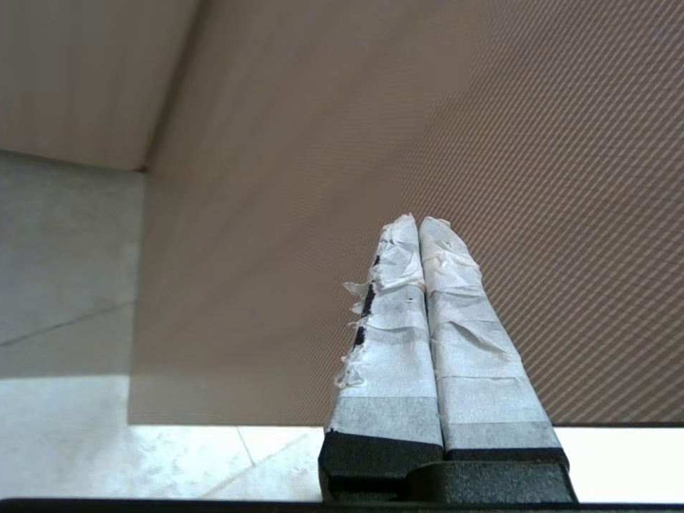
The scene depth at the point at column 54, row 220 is 30.4 inches.
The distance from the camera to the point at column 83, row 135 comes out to 27.4 inches.
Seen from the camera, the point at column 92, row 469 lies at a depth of 27.3 inches.
